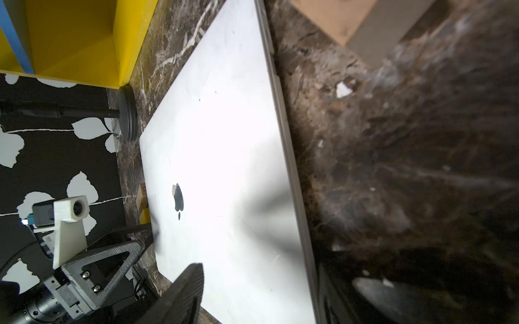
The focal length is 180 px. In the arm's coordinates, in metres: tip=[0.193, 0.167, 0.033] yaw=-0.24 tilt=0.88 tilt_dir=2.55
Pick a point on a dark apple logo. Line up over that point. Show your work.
Dark apple logo: pixel (177, 192)
Going straight down, the gripper lands at: (277, 257)
Error right in the image ≈ -0.148 m
Error up in the image ≈ 0.001 m
Image right, in the arm's axes = (cos(yaw), sin(yaw)) = (cos(-0.24), sin(-0.24)) = (0.971, -0.238)
Image up, in the arm's axes = (-sin(yaw), cos(yaw)) = (0.238, 0.971)
Move = error right * image right + error up * image up = -0.148 * (0.971, -0.238) + 0.001 * (0.238, 0.971) = (-0.143, 0.036) m
Target = tip + move = (0.193, 0.167) + (-0.143, 0.036) = (0.050, 0.203) m
Distance to move = sqrt((-0.143)^2 + 0.036^2) = 0.147 m
Lined up before moving (within 0.02 m)? 0.147 >= 0.02, so no
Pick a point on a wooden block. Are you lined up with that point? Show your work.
Wooden block: pixel (141, 199)
Going straight down, the gripper lands at: (277, 257)
Error right in the image ≈ -0.330 m
Error up in the image ≈ -0.056 m (as if seen from straight overhead; perspective puts the point's pixel above the landing spot)
Image right, in the arm's axes = (cos(yaw), sin(yaw)) = (cos(-0.24), sin(-0.24)) = (0.971, -0.238)
Image up, in the arm's axes = (-sin(yaw), cos(yaw)) = (0.238, 0.971)
Move = error right * image right + error up * image up = -0.330 * (0.971, -0.238) + (-0.056) * (0.238, 0.971) = (-0.334, 0.024) m
Target = tip + move = (0.193, 0.167) + (-0.334, 0.024) = (-0.141, 0.191) m
Distance to move = sqrt((-0.334)^2 + 0.024^2) = 0.335 m
Lined up (within 0.02 m)? 0.335 >= 0.02, so no
